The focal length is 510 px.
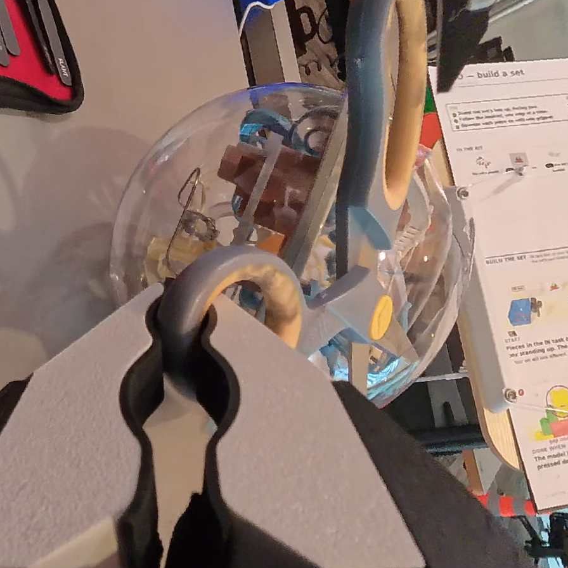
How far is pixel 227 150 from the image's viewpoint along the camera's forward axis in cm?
23.7

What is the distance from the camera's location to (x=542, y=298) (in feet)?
1.809

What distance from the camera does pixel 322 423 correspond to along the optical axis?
0.283 feet

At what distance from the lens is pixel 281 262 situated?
0.447 feet

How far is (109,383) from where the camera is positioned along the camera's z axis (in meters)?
0.087

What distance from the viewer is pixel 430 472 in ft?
0.264

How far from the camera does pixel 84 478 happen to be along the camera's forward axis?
6.8 cm

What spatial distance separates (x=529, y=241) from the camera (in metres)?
0.563
